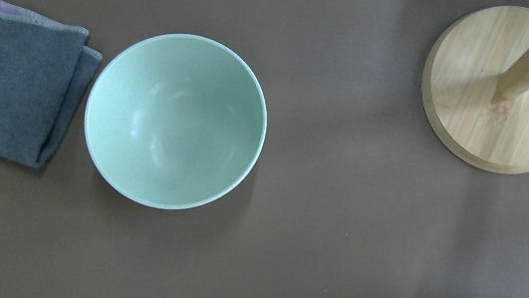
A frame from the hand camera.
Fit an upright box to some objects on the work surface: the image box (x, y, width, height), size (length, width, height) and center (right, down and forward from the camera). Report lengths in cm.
mint green bowl: [85, 34, 182, 175], [13.1, 12.6, 5.5], [-6.4, -1.4, 38.6] cm

